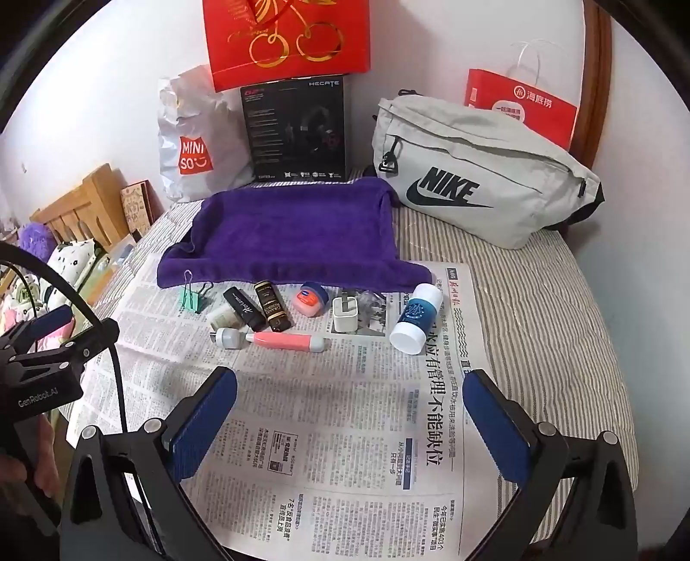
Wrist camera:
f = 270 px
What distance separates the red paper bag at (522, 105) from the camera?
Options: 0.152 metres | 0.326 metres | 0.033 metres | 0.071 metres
0.326 metres
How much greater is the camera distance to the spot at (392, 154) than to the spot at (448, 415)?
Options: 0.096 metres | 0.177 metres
0.177 metres
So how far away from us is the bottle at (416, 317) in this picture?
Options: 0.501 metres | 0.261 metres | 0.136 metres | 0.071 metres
0.261 metres
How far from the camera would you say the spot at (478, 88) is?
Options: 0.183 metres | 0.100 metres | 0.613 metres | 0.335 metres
0.335 metres
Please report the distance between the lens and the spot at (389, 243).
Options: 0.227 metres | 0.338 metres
0.338 metres
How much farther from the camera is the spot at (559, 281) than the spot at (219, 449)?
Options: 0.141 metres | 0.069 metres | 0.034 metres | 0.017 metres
0.141 metres
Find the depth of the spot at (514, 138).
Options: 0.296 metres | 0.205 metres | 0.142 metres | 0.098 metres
0.296 metres
